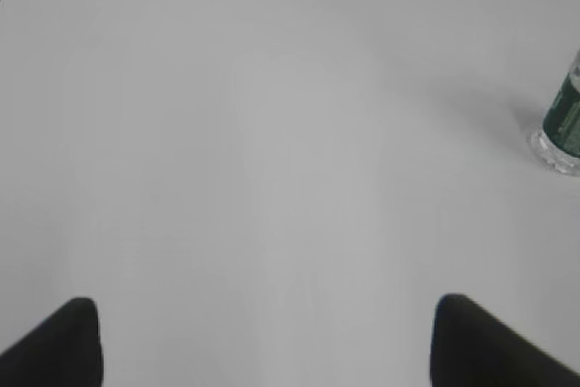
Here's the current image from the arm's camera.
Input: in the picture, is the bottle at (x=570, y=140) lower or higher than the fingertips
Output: The bottle at (x=570, y=140) is higher in the picture.
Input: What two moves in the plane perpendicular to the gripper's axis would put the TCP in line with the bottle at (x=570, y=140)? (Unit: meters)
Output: It's 0.222 meters right and 0.040 meters down.
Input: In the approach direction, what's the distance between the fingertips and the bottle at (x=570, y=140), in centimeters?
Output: 27.8 centimeters forward.
